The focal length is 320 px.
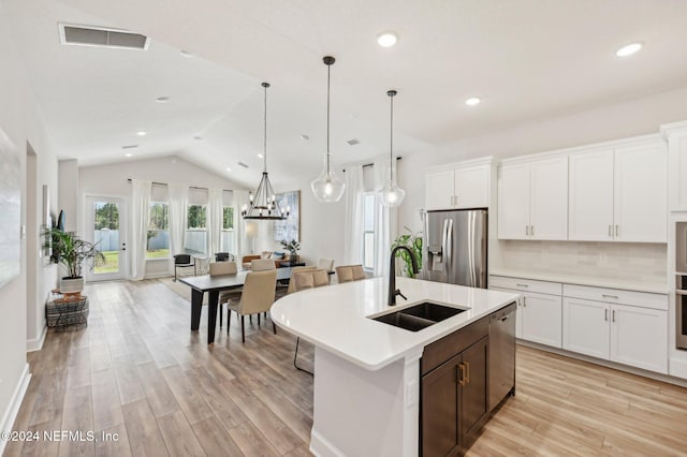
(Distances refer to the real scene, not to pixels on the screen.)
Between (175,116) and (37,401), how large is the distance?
4.24m

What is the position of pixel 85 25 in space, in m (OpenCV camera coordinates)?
(-1.98, -1.56, 2.42)

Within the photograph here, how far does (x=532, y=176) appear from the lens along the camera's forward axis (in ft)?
12.5

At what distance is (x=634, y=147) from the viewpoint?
10.2ft

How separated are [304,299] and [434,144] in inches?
142

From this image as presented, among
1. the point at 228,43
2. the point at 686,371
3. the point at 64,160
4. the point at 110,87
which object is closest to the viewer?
the point at 228,43

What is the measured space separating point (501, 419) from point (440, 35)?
2.79 metres

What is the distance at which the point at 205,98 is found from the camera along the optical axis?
4699 millimetres

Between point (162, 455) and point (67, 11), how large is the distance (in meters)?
3.08

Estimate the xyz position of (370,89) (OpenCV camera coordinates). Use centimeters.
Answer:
(26, -133, 302)

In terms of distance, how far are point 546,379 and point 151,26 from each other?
4.28 m

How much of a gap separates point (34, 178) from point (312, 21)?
12.0 ft

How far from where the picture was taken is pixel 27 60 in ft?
8.98

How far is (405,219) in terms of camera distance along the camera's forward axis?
569 cm

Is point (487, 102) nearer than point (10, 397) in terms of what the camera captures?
No

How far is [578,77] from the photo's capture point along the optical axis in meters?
2.78

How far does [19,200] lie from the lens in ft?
8.15

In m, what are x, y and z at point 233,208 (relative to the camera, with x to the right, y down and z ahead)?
(-3.53, -0.64, 10.10)

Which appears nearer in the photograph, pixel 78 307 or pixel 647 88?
pixel 647 88

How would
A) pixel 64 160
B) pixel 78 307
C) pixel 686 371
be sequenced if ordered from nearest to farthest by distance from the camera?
pixel 686 371
pixel 78 307
pixel 64 160

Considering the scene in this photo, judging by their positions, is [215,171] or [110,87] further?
[215,171]

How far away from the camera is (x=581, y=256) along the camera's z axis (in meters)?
3.74

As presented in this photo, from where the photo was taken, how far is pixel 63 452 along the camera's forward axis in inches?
78.9
